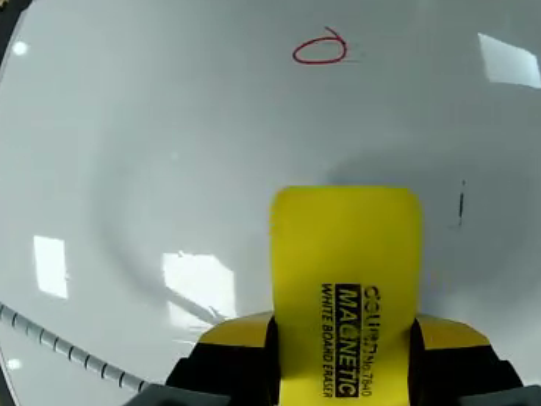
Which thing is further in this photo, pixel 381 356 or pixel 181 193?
pixel 181 193

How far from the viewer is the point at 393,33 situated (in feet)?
0.482

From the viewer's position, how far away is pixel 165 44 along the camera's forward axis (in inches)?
7.03

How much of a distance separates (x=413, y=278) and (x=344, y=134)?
0.285ft

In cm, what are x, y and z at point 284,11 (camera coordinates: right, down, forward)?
(0.3, -11.5, 16.2)

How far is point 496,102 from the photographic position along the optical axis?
0.433 feet

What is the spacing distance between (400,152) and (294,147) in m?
0.054

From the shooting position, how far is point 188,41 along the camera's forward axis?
0.174m

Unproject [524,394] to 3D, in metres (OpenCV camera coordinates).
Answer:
(0.052, 0.045, 0.041)

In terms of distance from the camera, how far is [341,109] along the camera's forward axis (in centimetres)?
15.1

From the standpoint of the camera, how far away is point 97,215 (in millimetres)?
183

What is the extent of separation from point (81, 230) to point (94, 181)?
0.114 feet

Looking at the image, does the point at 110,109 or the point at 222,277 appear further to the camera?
the point at 110,109

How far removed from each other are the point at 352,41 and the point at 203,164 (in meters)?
0.106

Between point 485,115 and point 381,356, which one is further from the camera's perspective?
point 485,115

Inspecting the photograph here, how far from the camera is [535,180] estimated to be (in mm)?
125

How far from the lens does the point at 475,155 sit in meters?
0.135

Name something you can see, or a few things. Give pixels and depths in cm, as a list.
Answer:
- eraser [347, 294]: 9.1 cm
